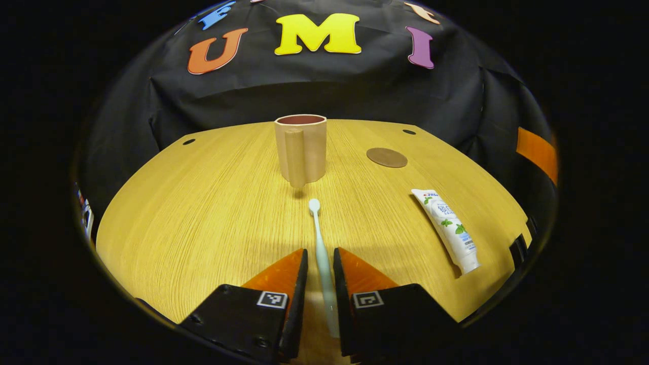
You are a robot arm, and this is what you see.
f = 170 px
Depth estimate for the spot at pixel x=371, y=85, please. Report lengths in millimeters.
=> 506 mm.
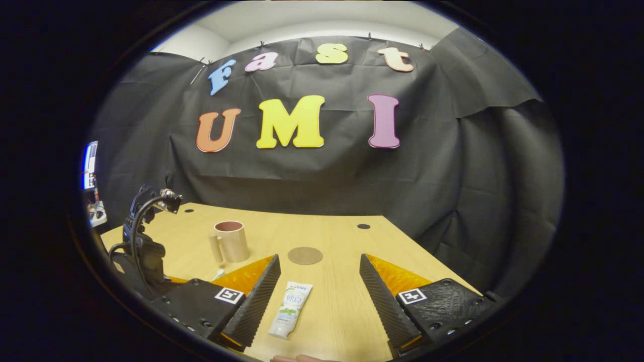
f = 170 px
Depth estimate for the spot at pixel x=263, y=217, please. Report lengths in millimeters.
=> 652 mm.
